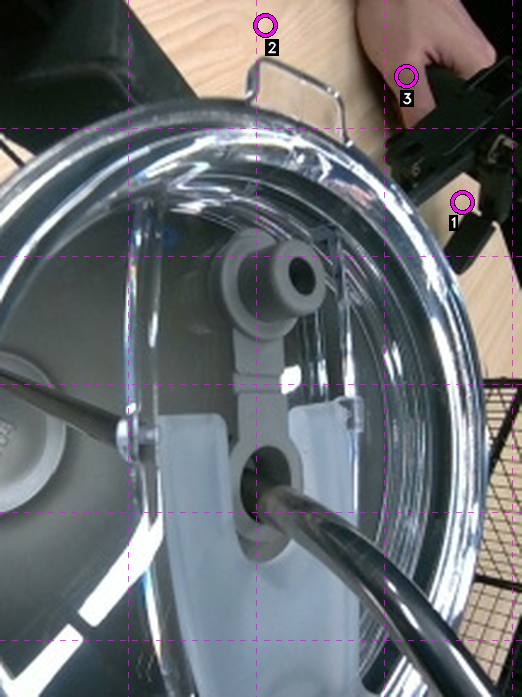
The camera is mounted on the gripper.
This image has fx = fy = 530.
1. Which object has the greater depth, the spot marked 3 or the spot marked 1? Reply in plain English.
The spot marked 1 is farther.
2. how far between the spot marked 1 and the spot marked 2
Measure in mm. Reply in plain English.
214 mm or so.
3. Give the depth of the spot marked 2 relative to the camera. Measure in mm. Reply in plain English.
About 306 mm.
